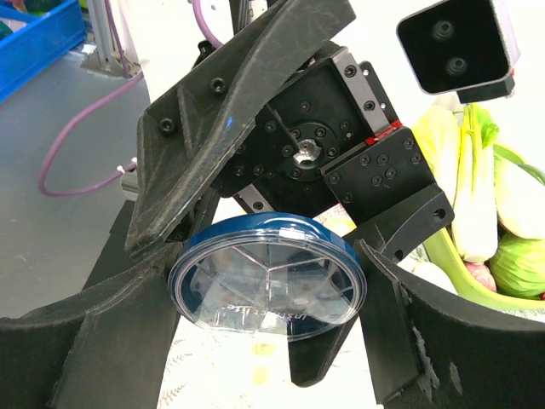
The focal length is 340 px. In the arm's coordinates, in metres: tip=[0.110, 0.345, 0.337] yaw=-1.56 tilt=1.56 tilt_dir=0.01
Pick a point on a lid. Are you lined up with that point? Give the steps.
Lid: at (269, 273)
Spot straight below the gripper: (215, 391)
Error right in the picture ~ -0.004 m
Error up in the picture ~ -0.022 m (measured in the arm's xy plane; from this camera angle, the point appears above the landing spot)
Picture right, in the arm's axes = (cos(yaw), sin(yaw)) = (cos(-1.56), sin(-1.56)) = (0.011, -1.000)
Picture up, in the arm's axes = (-sin(yaw), cos(yaw)) = (1.000, 0.011)
Move = error right * picture right + error up * picture up = -0.004 * (0.011, -1.000) + (-0.022) * (1.000, 0.011) = (-0.022, 0.004) m
Goal = tip + move = (0.110, 0.345) + (-0.022, 0.004) = (0.088, 0.349) m
Distance to move = sqrt((-0.022)**2 + 0.004**2) = 0.022 m
Lined up (within 0.02 m)? 0.022 >= 0.02, so no
